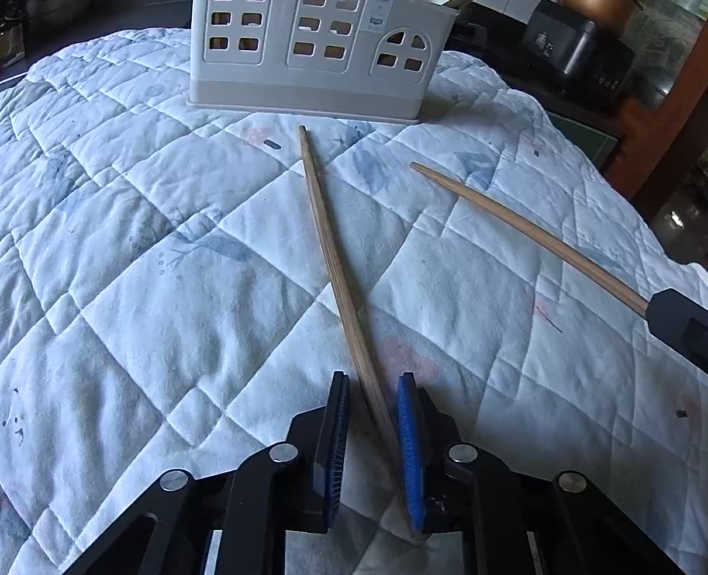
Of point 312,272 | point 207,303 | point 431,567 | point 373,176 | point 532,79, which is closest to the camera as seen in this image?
point 431,567

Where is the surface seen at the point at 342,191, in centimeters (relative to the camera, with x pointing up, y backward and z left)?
(5.3, -19.7, 0.7)

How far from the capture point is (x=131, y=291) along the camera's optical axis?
0.13 metres

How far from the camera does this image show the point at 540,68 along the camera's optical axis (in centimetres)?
74.7

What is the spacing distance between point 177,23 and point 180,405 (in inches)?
27.68

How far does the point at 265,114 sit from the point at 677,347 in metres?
0.28

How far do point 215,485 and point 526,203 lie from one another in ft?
0.84

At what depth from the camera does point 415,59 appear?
0.23 meters

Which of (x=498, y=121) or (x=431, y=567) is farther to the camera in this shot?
(x=498, y=121)

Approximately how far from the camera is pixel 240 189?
0.18 m

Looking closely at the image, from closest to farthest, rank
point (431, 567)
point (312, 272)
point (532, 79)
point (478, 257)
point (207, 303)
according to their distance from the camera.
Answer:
point (431, 567) < point (207, 303) < point (312, 272) < point (478, 257) < point (532, 79)

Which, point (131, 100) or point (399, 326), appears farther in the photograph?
point (131, 100)

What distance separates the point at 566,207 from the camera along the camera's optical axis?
256mm

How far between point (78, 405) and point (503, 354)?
177 mm

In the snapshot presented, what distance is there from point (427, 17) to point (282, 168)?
6.10 inches

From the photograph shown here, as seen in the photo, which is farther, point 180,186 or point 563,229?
point 563,229

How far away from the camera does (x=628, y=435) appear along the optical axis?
135 millimetres

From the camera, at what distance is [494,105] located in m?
0.37

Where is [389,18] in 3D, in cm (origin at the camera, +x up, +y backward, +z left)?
(18.7, -19.9, -2.2)

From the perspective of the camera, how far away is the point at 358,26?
0.20m

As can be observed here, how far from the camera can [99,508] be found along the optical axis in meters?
0.08

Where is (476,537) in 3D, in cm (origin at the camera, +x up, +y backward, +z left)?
(-4.6, -5.2, -2.2)

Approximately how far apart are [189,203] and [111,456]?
0.12m
